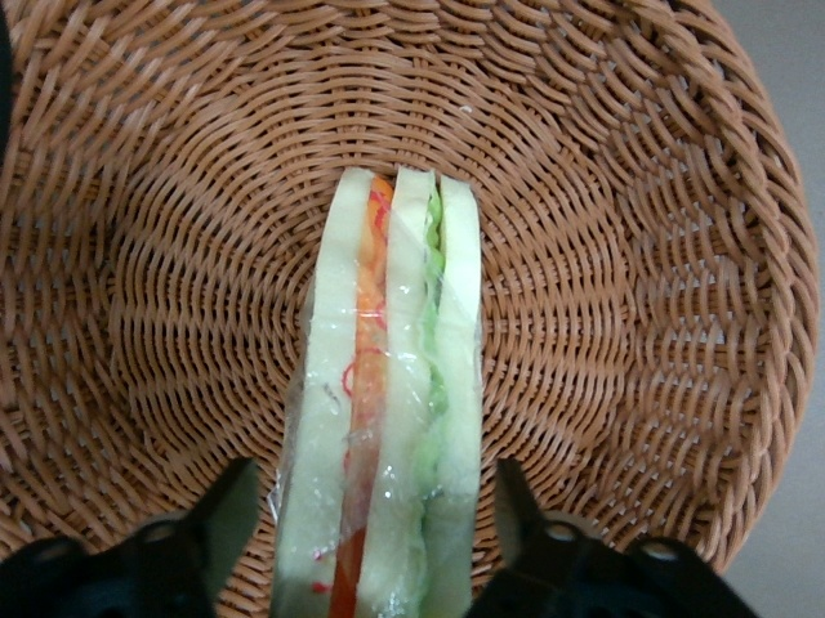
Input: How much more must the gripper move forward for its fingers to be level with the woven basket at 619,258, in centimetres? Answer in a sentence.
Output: For the fingertips to be even with the woven basket at 619,258, the arm must advance 4.1 cm.
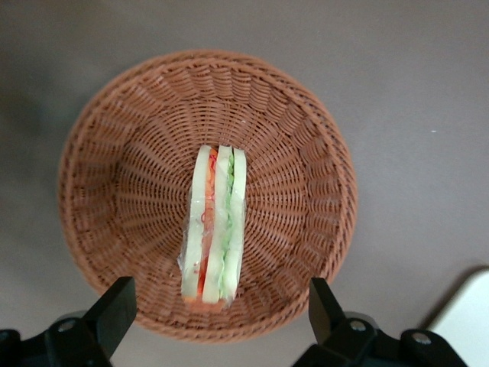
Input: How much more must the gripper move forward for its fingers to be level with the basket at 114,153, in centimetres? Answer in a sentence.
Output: For the fingertips to be even with the basket at 114,153, the arm must advance 16.6 cm.
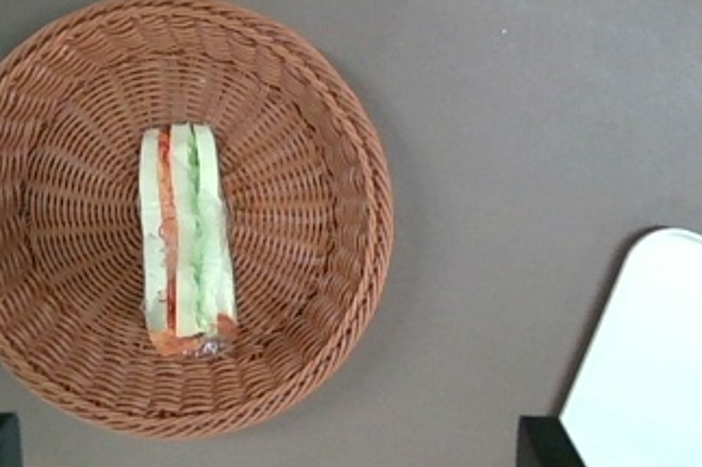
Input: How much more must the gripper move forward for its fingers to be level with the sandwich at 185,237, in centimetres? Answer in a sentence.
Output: For the fingertips to be even with the sandwich at 185,237, the arm must advance 34.2 cm.
